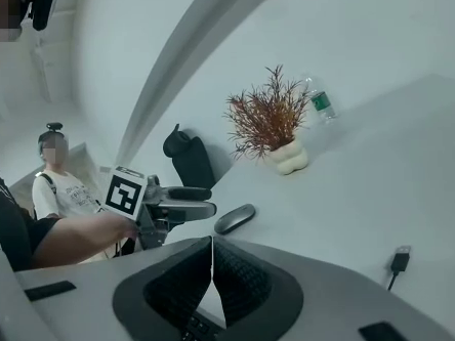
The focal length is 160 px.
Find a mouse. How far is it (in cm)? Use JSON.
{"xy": [235, 218], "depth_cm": 35.0}
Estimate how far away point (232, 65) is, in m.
0.69
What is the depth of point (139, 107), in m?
1.13
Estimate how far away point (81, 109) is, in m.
2.07
